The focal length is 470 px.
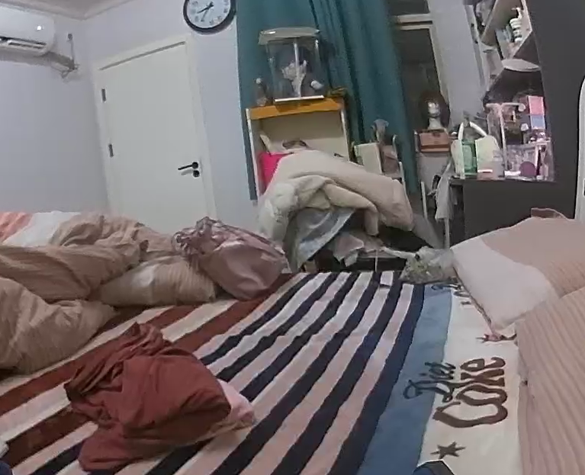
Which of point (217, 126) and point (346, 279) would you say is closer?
point (346, 279)

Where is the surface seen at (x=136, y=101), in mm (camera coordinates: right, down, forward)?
(-1216, -1153, 3603)

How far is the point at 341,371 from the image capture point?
763 mm

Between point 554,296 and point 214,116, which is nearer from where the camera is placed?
point 554,296

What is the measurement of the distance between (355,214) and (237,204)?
1558 mm

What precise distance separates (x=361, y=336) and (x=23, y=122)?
3.047m

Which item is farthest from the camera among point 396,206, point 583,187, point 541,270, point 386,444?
point 396,206

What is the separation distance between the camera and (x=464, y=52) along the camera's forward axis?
291.9 cm

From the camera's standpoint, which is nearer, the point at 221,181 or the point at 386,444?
the point at 386,444

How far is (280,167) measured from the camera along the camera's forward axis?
7.251 ft

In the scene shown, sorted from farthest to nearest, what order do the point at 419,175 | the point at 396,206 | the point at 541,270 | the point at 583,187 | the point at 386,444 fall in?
1. the point at 419,175
2. the point at 396,206
3. the point at 583,187
4. the point at 541,270
5. the point at 386,444

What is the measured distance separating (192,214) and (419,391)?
10.239 feet

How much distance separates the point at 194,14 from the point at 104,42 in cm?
87.0

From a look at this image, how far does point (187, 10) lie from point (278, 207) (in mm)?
2290

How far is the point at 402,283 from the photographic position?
1329mm

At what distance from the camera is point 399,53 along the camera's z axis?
302.5 cm

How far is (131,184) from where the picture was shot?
12.171 feet

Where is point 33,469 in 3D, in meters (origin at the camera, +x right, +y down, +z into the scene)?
(-0.322, 0.286, 0.471)

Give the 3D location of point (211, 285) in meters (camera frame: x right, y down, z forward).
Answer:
(-0.220, 0.130, 1.263)

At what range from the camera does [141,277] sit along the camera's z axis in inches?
48.28

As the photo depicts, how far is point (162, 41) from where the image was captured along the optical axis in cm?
346.1

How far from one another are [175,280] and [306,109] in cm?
205.3

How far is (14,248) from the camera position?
89.5 centimetres
